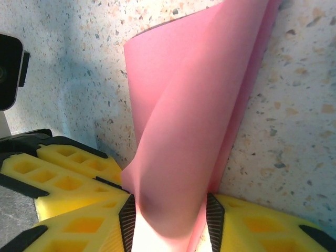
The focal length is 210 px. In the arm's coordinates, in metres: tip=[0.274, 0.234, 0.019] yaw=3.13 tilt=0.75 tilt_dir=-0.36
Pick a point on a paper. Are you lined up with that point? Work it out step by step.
Paper: at (189, 105)
Where the gripper would land if it went straight down: (173, 203)
Error right in the picture ≈ 0.006 m
Error up in the picture ≈ 0.045 m
Picture right, in the arm's axes = (cos(yaw), sin(yaw)) = (cos(3.13), sin(3.13)) = (-1.000, 0.012)
Picture up, in the arm's axes = (-sin(yaw), cos(yaw)) = (-0.012, -1.000)
Move = error right · picture right + error up · picture up = 0.006 · (-1.000, 0.012) + 0.045 · (-0.012, -1.000) = (-0.007, -0.045) m
Goal = tip + move = (0.274, 0.234) + (-0.007, -0.045) = (0.267, 0.189) m
Length of the move = √((-0.007)² + (-0.045)²) = 0.046 m
Lined up (within 0.02 m)? 0.046 ≥ 0.02, so no
